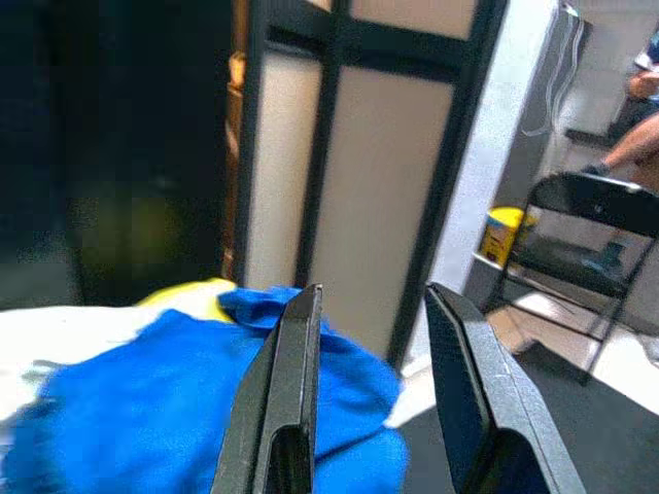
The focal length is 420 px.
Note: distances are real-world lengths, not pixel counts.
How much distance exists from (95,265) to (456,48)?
864 mm

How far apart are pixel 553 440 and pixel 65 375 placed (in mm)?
241

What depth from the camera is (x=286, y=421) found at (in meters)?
0.069

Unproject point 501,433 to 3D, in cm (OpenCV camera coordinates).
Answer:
(2.8, 3.1, 6.7)

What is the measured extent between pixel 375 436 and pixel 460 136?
35.06 inches

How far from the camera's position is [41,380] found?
0.878 feet

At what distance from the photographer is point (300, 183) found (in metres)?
0.933

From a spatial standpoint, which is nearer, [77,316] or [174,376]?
[174,376]

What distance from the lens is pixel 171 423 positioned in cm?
19.3

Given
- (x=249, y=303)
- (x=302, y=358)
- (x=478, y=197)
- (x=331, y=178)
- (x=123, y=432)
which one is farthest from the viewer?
(x=478, y=197)

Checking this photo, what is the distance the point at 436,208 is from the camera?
105.3cm

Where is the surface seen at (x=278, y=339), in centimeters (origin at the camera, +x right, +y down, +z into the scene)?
(-1.0, 2.0, 8.5)

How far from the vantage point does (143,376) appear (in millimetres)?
213

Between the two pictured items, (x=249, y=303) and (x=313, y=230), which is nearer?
(x=249, y=303)

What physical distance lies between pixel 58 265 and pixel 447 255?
0.992 metres

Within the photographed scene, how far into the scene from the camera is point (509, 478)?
7.1cm

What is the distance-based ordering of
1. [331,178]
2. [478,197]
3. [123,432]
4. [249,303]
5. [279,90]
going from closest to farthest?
[123,432] < [249,303] < [279,90] < [331,178] < [478,197]

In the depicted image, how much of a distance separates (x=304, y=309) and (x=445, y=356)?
0.033 meters

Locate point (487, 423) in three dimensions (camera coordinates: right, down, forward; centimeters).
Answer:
(2.7, 3.0, 6.9)

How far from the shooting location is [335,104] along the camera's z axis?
2.971ft

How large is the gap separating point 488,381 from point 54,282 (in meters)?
0.350

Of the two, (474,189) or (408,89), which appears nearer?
(408,89)

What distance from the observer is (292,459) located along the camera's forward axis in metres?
0.071
